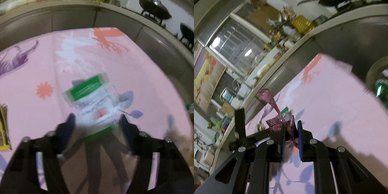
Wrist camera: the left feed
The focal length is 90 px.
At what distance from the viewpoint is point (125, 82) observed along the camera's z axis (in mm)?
177

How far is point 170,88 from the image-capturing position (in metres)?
0.209

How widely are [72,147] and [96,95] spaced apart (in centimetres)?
7.9

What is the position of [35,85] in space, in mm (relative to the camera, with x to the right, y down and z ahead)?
(-105, -19, 130)

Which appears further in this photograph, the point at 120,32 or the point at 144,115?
the point at 120,32

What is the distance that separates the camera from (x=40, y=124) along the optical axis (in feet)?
0.348

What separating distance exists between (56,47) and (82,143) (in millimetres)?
211

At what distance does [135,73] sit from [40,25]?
21.09 inches

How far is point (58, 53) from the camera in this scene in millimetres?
177

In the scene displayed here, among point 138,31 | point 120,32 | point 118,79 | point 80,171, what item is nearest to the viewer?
point 80,171

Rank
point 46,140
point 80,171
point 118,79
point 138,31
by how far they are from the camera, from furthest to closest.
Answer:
point 138,31
point 118,79
point 80,171
point 46,140

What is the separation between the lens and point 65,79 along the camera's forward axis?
0.487 ft

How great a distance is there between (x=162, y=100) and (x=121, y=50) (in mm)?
178

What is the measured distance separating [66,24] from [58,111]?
59.9 cm

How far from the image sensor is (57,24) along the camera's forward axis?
0.391 m

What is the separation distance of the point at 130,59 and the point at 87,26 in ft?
1.956

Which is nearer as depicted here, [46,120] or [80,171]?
[80,171]

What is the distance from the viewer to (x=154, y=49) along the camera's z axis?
42.2 centimetres

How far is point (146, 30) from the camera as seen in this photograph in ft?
1.248

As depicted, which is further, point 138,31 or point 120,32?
point 138,31

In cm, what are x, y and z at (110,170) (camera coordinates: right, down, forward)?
(1.9, 10.3, 9.8)

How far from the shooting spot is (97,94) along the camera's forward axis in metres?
0.132

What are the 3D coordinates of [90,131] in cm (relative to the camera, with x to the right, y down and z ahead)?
(-0.9, 4.7, 11.9)
